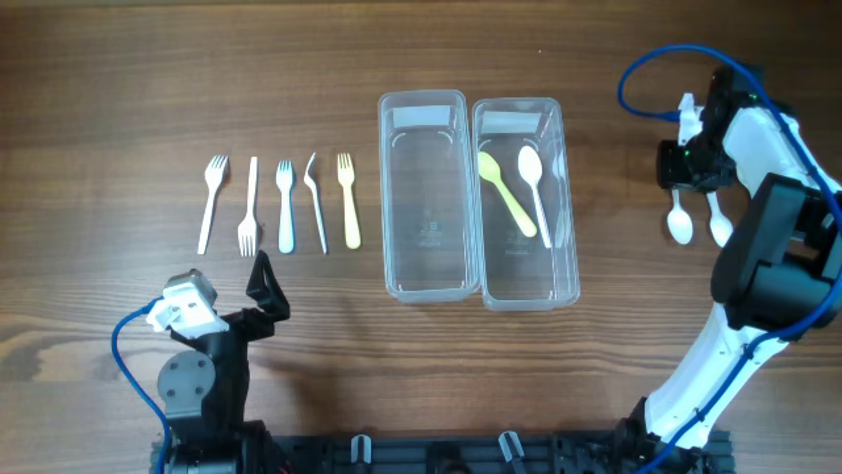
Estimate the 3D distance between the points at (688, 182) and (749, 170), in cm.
24.0
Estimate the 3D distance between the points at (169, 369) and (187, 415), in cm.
5.2
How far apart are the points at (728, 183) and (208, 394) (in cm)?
74.1
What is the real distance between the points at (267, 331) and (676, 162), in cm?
61.4
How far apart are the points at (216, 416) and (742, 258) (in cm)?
52.2
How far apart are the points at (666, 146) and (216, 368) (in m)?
0.680
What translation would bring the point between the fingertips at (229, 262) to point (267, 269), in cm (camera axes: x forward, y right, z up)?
-1.8, 5.3, -0.7
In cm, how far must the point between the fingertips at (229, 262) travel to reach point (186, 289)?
6.0
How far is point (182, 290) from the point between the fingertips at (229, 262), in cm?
6.5
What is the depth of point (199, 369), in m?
0.586
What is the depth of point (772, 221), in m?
0.518
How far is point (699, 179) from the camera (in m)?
0.849
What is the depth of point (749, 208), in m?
0.549
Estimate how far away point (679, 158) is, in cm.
86.1
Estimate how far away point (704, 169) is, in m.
0.813
